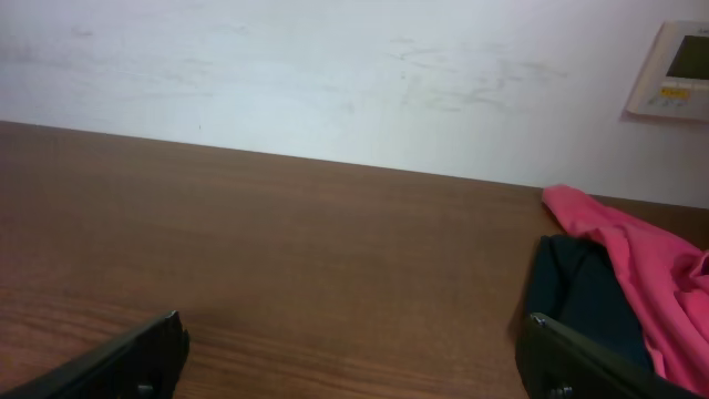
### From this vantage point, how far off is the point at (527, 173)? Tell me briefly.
About 61.8 cm from the camera.

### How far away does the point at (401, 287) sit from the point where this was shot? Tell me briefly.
36.8 cm.

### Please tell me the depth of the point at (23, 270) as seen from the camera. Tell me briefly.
About 34.8 cm from the camera.

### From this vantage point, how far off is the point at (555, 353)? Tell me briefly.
Roughly 7.9 cm.

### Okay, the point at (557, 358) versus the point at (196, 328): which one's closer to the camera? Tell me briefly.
It looks like the point at (557, 358) is nearer.

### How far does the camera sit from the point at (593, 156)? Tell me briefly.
Depth: 59.2 cm.

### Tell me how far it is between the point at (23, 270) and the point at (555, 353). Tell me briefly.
45.5 cm

